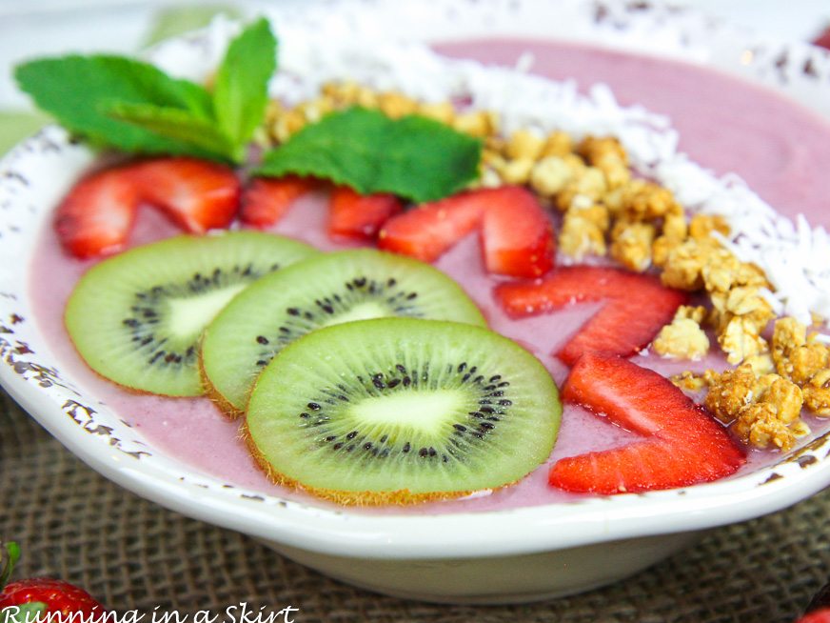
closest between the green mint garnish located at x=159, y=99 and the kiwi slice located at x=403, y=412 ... The kiwi slice.
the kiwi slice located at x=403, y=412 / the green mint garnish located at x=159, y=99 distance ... 10.8 cm.
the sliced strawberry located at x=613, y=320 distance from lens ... 27.5 cm.
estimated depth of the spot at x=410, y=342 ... 26.3 cm.
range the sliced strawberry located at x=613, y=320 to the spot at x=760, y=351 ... 2.6 cm.
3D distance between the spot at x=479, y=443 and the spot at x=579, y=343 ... 3.1 cm.
